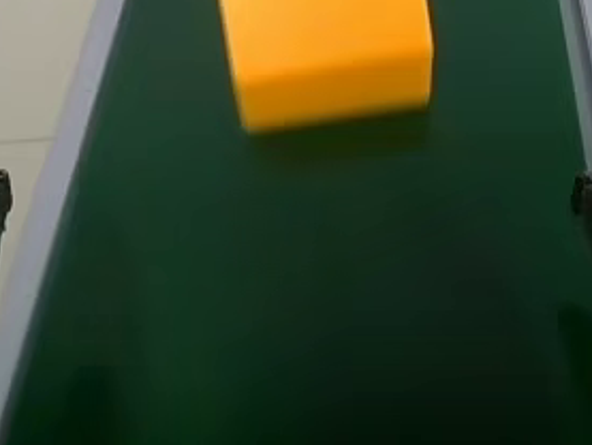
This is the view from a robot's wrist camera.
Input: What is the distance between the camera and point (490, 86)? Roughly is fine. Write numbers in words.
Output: thirteen centimetres
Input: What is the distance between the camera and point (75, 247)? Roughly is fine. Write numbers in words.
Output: thirteen centimetres
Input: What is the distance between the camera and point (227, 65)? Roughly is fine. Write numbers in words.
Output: fourteen centimetres
